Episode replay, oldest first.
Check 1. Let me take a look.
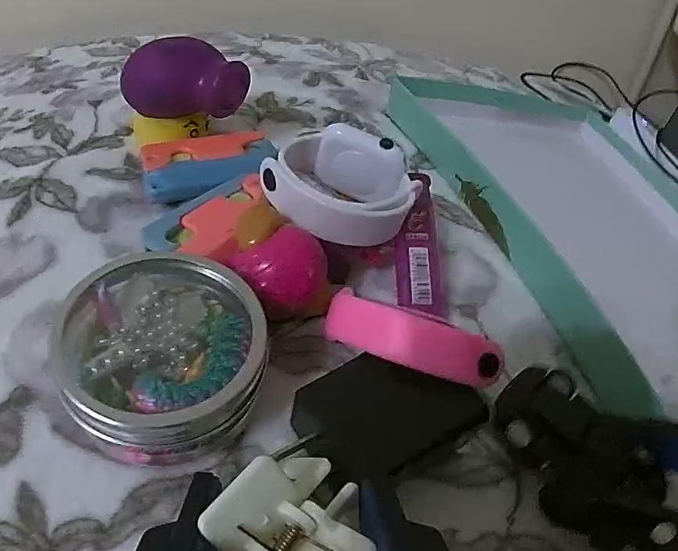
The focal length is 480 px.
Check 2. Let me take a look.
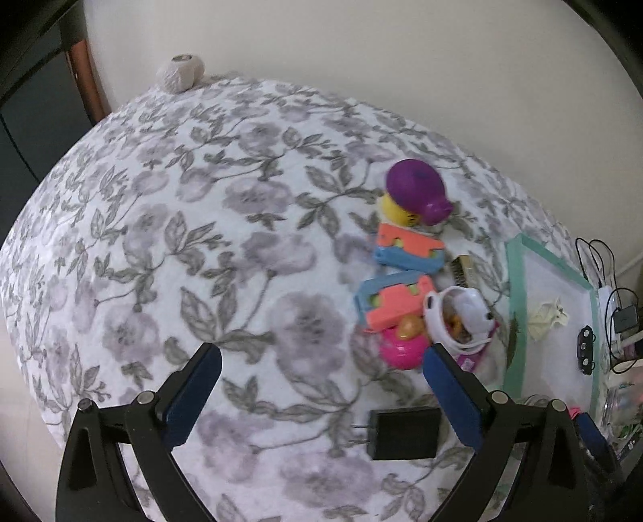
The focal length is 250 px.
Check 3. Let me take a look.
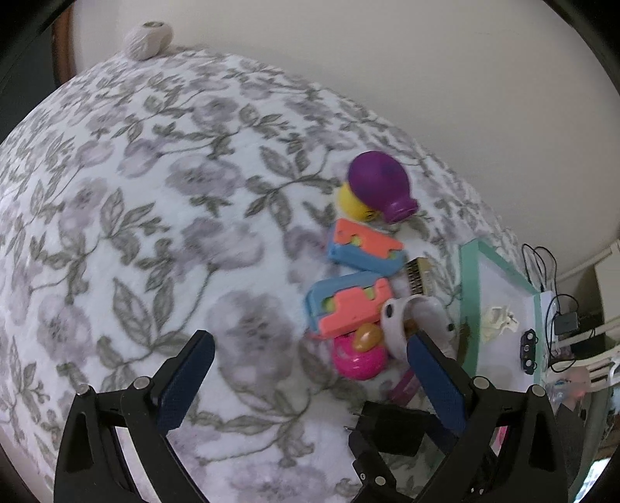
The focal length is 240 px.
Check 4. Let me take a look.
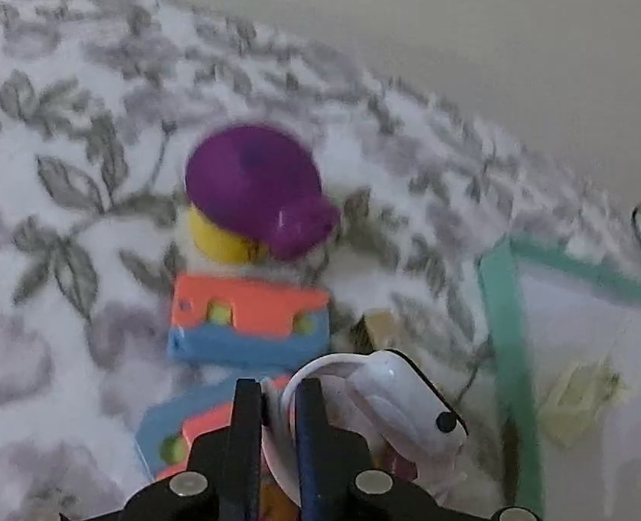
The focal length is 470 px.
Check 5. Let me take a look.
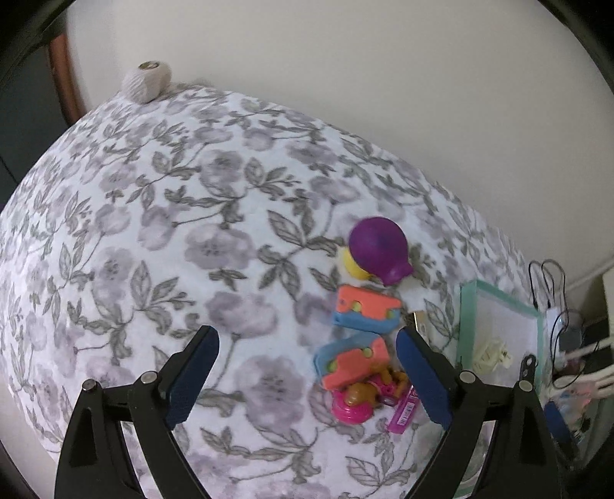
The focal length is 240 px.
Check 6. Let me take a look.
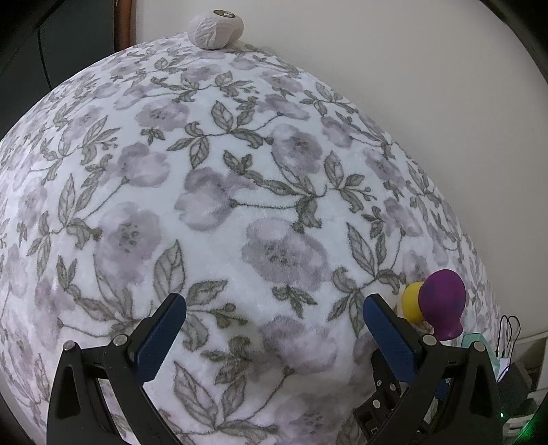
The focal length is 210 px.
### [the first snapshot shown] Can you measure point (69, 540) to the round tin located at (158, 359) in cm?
6.5 centimetres

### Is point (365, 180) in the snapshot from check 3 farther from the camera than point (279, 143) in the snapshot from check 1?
no

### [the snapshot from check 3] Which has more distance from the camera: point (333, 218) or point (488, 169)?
point (488, 169)

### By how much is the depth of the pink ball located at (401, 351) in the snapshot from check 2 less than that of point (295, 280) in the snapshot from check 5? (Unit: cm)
7.5 centimetres

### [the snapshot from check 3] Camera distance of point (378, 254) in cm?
19.8 centimetres

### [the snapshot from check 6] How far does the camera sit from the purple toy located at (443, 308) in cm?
13.3 centimetres

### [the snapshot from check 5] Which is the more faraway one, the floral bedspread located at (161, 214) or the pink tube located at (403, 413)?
the floral bedspread

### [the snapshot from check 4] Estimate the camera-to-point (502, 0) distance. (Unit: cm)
36.3 centimetres

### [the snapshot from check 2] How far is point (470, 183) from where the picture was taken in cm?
29.8 centimetres

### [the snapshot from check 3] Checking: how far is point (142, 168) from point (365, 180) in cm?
21.5 centimetres

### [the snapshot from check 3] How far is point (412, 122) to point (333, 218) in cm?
30.7 centimetres

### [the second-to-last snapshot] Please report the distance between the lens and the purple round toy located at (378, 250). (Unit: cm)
20.4 centimetres

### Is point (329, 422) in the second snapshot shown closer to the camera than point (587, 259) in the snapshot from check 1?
yes

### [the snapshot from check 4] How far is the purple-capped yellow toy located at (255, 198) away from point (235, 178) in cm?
1.2 centimetres

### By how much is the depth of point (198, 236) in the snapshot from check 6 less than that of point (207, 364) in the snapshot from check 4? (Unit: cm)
3.6 centimetres

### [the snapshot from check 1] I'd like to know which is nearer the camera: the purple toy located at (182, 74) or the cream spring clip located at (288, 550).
the cream spring clip

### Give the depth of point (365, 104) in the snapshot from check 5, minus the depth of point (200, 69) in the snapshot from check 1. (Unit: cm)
10.6 centimetres

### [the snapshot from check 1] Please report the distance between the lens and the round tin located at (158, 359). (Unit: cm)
13.7 centimetres

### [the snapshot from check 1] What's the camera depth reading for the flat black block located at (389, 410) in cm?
14.0 centimetres

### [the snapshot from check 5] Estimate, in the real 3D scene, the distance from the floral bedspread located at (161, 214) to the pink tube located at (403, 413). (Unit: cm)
34.6 centimetres

